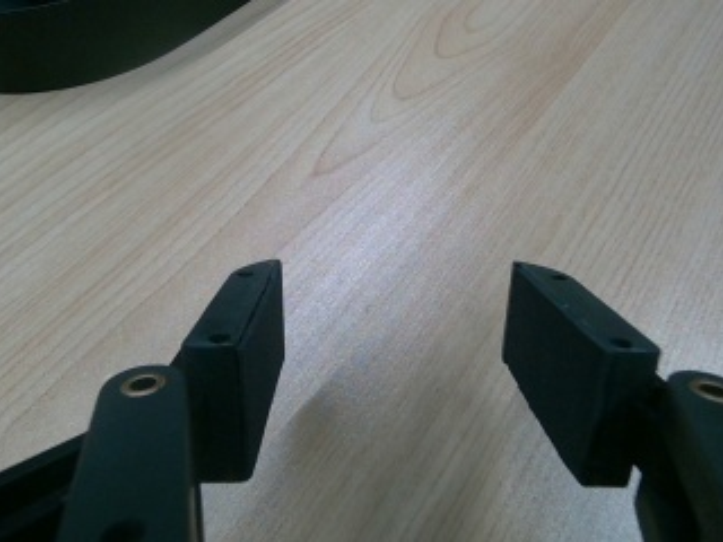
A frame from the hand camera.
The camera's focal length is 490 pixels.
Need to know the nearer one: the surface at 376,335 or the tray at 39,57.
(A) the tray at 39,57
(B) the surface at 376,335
(B) the surface at 376,335

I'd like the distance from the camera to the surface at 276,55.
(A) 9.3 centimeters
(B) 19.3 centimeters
(B) 19.3 centimeters

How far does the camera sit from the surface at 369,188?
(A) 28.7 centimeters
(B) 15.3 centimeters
(B) 15.3 centimeters

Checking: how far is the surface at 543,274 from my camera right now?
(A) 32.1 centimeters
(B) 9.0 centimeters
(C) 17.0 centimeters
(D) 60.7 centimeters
(B) 9.0 centimeters

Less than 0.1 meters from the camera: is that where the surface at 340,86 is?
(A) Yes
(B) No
(B) No

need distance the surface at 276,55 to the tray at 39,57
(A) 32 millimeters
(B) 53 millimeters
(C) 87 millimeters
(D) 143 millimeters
(C) 87 millimeters

